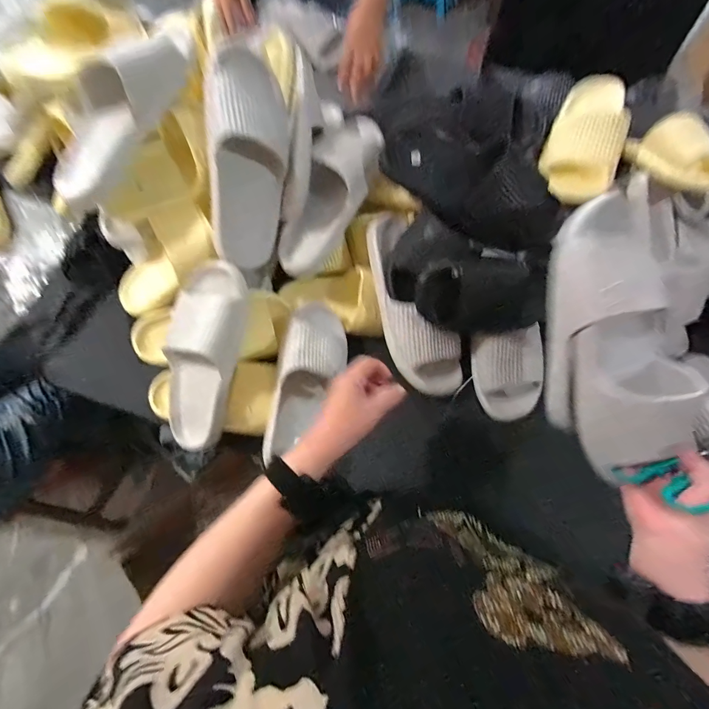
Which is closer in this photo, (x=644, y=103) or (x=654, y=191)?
(x=654, y=191)

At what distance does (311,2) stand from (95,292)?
82.6 cm

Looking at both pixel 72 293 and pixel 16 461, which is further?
pixel 16 461

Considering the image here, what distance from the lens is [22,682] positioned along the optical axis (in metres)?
1.099

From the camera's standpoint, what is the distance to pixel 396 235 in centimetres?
59.2

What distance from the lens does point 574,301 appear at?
16.38 inches

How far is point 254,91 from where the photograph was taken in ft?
1.527

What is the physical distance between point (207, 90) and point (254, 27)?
23.04 inches

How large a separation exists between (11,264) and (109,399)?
0.972 feet

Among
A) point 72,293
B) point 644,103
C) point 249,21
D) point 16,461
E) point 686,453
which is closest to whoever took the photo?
point 686,453

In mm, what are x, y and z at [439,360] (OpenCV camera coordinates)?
(131, 10, 558)

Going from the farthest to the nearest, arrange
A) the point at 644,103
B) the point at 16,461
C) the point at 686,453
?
the point at 644,103 > the point at 16,461 > the point at 686,453

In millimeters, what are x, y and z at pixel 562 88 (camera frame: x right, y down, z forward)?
(345, -442, 604)

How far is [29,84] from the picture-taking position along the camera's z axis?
1.601 ft

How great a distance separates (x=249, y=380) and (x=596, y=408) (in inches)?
17.60

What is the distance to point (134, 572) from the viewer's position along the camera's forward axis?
2.836ft

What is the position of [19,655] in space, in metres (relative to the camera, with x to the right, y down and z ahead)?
(-1.025, 0.923, 1.114)

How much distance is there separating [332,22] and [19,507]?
1.340m

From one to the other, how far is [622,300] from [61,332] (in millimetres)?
813

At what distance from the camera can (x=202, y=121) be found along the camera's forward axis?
48.0 cm

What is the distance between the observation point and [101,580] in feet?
4.106

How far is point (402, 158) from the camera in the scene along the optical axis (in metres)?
0.536
